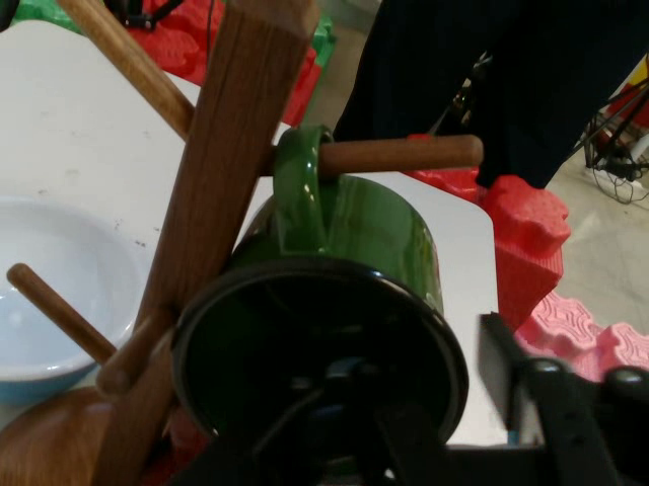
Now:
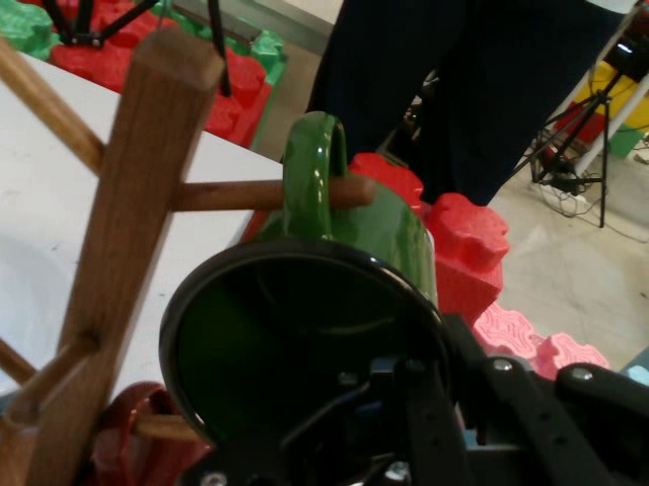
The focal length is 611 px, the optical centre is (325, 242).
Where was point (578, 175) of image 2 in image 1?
[634, 160]
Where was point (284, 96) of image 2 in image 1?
[332, 80]
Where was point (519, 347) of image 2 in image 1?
[579, 337]
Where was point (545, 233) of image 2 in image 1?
[599, 220]
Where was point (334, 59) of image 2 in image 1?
[386, 38]
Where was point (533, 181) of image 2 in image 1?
[587, 166]
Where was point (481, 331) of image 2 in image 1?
[538, 320]
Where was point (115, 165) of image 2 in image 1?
[206, 123]
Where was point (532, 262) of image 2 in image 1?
[586, 250]
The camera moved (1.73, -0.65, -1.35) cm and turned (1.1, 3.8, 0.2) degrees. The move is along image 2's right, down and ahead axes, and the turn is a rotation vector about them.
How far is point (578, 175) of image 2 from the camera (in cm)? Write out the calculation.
Same point in image 1: (634, 160)
Lens distortion: small
Corrected for the turn = (634, 160) rotated by (-1.1, -3.8, -0.2) degrees = (584, 173)
Shift in x = 584 − 578 = 6 px, too small to triangulate
Estimated depth ≈ 265.1 cm
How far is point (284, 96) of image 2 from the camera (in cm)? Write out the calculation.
Same point in image 1: (332, 80)
Lens distortion: small
Corrected for the turn = (332, 80) rotated by (-1.1, -3.8, -0.2) degrees = (291, 92)
Shift in x = 291 − 284 = 7 px, too small to triangulate
Estimated depth ≈ 160.4 cm
